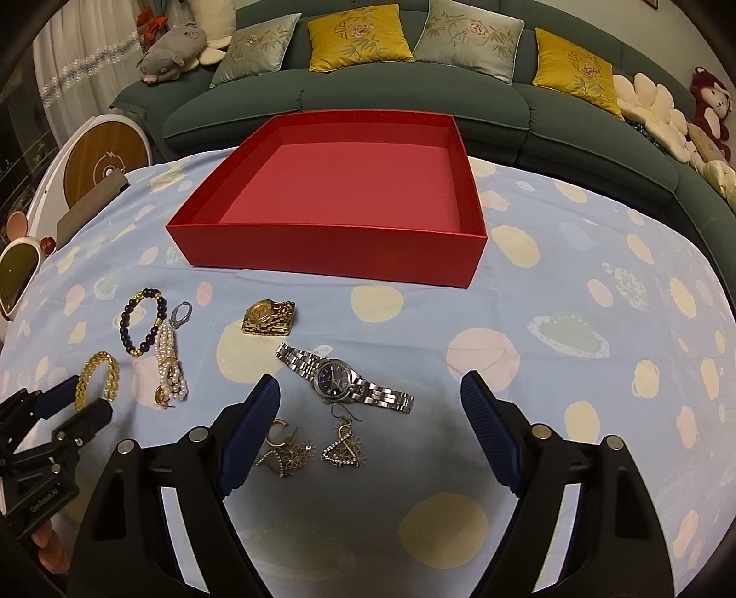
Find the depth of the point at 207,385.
The camera is separated from the point at 207,385 by 159 millimeters.
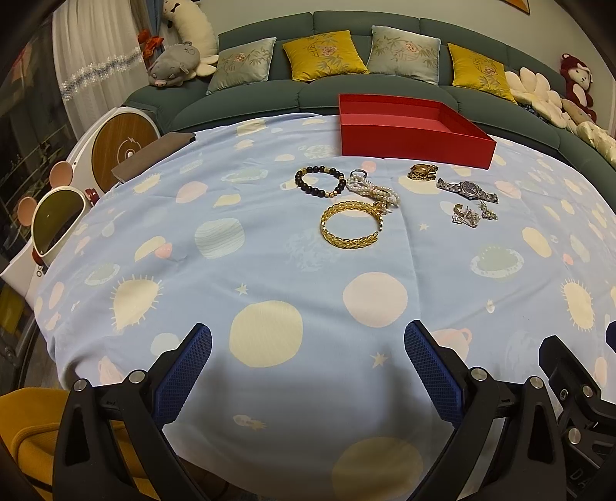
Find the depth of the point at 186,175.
The camera is separated from the point at 186,175 by 336 millimeters.
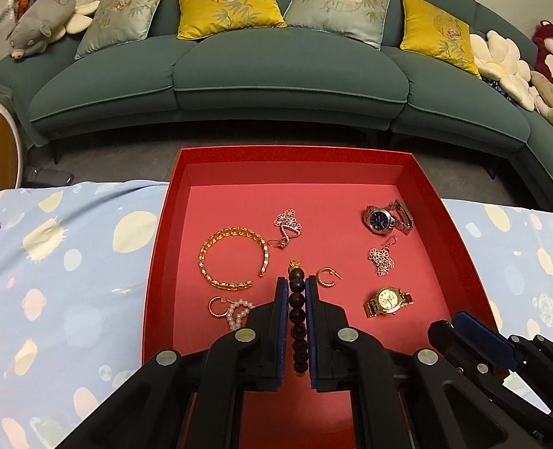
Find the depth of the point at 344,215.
The camera is separated from the point at 344,215 by 246 millimeters.
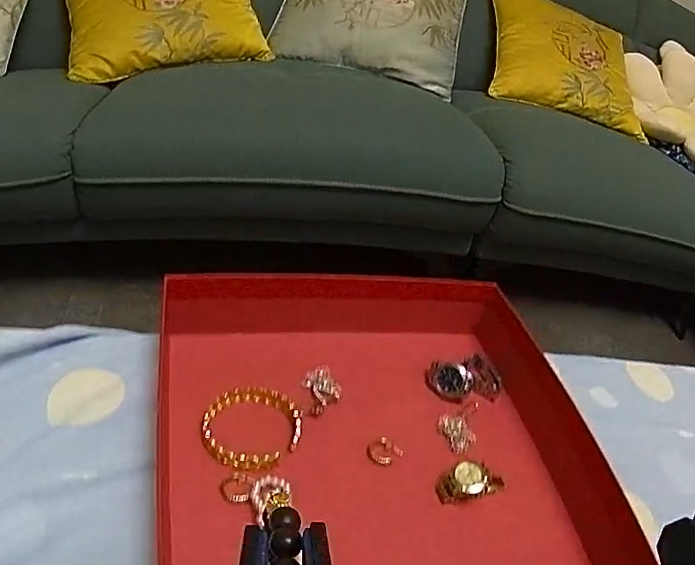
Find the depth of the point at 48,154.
The camera is separated from the point at 48,154 by 749 millimeters.
